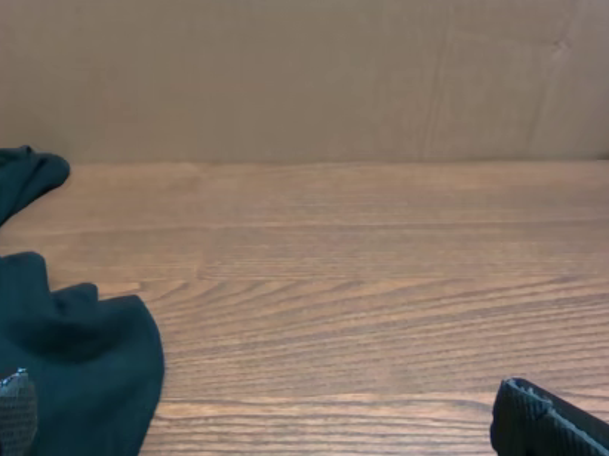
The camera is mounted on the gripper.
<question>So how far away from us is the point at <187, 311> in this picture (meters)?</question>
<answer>0.359 meters</answer>
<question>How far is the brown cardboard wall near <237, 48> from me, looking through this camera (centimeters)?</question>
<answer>53.8 centimeters</answer>
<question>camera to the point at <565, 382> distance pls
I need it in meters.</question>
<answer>0.321 meters</answer>
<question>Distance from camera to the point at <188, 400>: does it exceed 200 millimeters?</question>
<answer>Yep</answer>
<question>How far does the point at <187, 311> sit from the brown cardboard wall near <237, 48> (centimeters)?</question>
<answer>32.2 centimeters</answer>
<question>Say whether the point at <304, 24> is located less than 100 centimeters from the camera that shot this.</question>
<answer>Yep</answer>
